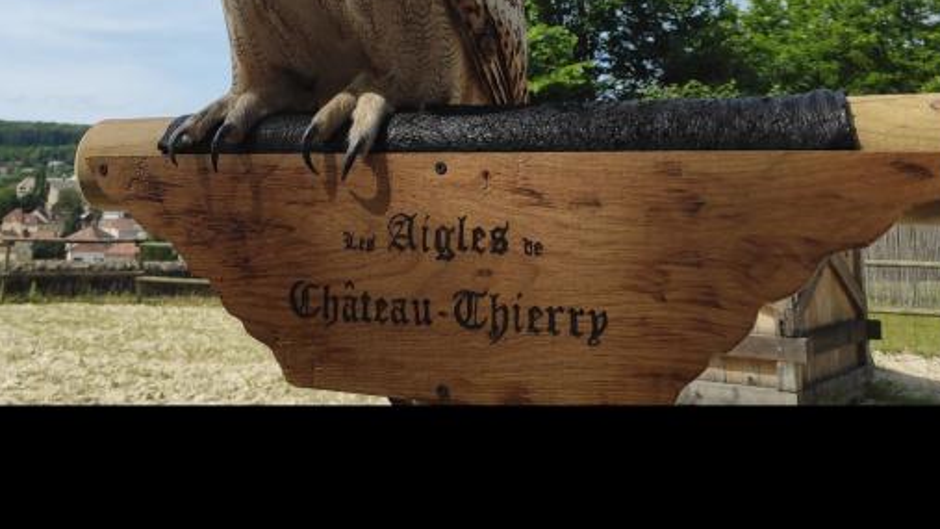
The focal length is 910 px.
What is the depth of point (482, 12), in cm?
97.2
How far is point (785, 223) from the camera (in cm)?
70.2
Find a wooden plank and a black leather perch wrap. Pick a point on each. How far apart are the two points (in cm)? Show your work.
Wooden plank: pixel (553, 232), depth ≈ 75.4 cm
Black leather perch wrap: pixel (596, 125), depth ≈ 76.7 cm
Difference across the image ≈ 9.8 cm
Depth difference = 76.7 − 75.4 = 1.3 cm
Total distance = √(difference across the image² + depth difference²) = √(9.8² + 1.3²) = 9.9 cm
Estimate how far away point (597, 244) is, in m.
0.74
